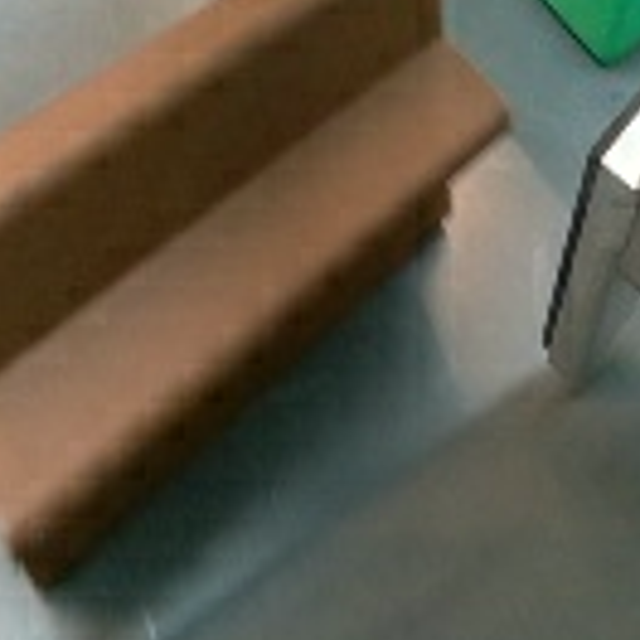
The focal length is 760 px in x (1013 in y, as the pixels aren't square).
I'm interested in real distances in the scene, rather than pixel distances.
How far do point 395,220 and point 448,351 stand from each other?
0.097ft

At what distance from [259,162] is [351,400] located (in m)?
0.040

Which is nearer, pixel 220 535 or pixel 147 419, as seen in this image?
pixel 147 419

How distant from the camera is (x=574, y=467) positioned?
0.110 meters

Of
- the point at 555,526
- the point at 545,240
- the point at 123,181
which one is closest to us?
the point at 555,526

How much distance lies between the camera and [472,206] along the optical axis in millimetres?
173

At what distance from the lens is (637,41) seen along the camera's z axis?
0.639ft

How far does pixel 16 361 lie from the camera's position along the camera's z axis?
120mm

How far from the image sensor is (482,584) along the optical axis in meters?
0.097

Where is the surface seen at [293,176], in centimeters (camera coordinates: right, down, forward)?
(-0.5, -2.0, 13.7)

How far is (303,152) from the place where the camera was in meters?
0.140

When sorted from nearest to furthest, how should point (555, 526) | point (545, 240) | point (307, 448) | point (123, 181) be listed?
point (555, 526) → point (123, 181) → point (307, 448) → point (545, 240)

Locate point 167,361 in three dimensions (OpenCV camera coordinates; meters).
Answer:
(-0.024, 0.005, 0.120)

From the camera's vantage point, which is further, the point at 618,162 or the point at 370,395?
the point at 370,395

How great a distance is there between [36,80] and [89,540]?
0.093m

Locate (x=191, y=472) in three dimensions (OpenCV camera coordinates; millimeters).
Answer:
(-24, 21, 143)

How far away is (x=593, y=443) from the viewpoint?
0.373 feet

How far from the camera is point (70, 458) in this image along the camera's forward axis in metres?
0.113

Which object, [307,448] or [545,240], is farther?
[545,240]

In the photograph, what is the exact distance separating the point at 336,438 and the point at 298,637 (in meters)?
0.044

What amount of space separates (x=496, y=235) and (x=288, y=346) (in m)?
0.054

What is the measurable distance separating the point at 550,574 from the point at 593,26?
0.439ft

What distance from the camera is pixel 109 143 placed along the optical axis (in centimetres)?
11.8
